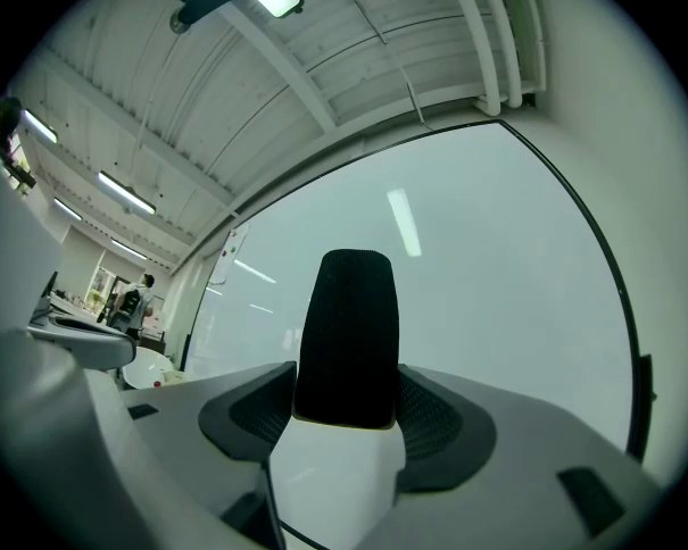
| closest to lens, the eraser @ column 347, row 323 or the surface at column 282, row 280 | eraser @ column 347, row 323 |
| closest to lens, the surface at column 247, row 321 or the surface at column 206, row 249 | surface at column 247, row 321 |
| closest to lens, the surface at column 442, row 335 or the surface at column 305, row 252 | surface at column 442, row 335 |
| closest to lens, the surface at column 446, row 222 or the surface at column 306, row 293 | surface at column 446, row 222 |
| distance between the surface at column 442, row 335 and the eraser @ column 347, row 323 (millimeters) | 152 |
